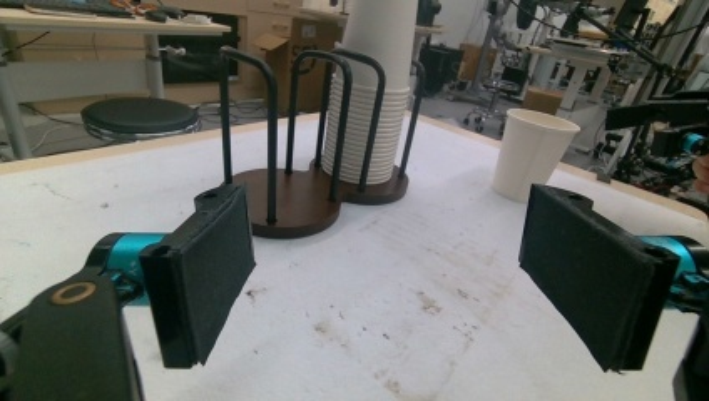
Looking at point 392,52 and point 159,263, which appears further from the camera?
point 392,52

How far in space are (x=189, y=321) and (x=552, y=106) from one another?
370.3cm

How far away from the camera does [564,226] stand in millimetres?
88

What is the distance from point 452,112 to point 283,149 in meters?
3.246

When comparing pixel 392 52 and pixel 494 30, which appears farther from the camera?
pixel 494 30

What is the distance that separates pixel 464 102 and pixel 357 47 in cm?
383.5

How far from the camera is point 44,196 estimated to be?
0.944 ft

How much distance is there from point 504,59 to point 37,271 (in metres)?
4.583

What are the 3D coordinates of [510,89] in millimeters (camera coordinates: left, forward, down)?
(-1604, 3719, -1145)

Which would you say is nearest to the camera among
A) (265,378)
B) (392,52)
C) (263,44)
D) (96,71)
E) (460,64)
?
(265,378)

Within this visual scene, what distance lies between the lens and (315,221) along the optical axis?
29.5 centimetres

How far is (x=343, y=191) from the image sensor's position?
348 millimetres

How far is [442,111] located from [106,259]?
357.0 centimetres

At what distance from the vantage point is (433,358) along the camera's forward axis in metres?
0.206

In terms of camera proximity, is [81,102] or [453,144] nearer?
[453,144]

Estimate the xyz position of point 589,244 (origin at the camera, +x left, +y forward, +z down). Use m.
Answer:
(-0.051, 0.078, 0.010)

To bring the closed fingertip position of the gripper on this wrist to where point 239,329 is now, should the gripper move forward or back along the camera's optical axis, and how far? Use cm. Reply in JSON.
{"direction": "forward", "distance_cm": 8.9}

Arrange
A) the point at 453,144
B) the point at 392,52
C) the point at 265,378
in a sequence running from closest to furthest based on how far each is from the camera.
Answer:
the point at 265,378
the point at 392,52
the point at 453,144

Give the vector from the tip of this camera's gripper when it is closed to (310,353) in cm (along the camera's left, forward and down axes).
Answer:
(3.4, 8.3, 7.6)

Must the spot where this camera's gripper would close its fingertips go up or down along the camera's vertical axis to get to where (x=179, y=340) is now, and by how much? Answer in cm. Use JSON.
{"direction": "down", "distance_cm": 1.9}

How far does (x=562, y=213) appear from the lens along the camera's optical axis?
0.290 feet

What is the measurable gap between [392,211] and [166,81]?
8.348ft

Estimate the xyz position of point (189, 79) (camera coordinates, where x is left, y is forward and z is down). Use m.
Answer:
(1.151, 2.519, -0.846)

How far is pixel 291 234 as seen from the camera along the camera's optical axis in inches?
11.21

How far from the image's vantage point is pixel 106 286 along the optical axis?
63 mm

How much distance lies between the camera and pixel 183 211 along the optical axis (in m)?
0.298

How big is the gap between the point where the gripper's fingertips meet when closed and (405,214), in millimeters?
238
